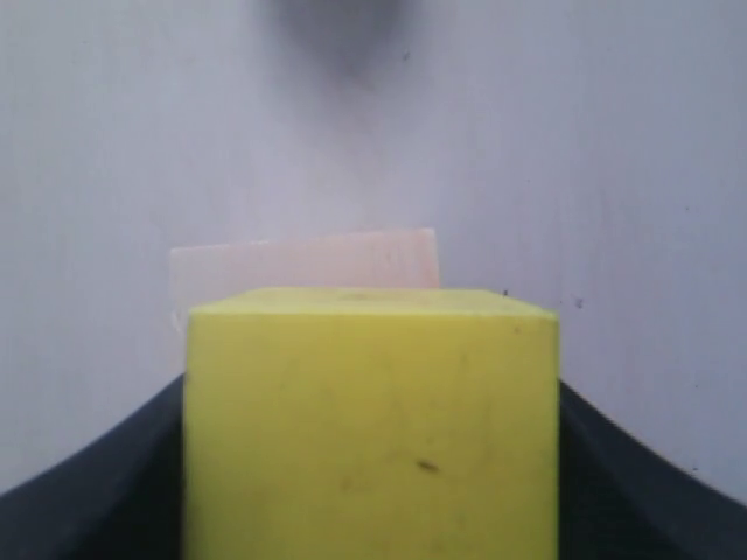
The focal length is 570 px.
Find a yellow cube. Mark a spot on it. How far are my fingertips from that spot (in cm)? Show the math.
Where the fingertips would meet: pixel (379, 407), depth ≈ 12.0 cm
Yellow cube: pixel (367, 425), depth ≈ 8.0 cm
Ahead = object depth - fingertip depth = 8.0 - 12.0 = -4.0 cm
Right of the fingertips ≈ -0.2 cm
Down from the fingertips ≈ -0.8 cm
Straight-line distance = √(ahead² + right² + down²) = √((-4.0)² + (-0.2)² + (-0.8)²) = 4.1 cm
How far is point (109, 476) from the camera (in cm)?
7.1
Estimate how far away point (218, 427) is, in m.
0.082
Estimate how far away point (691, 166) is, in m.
0.253
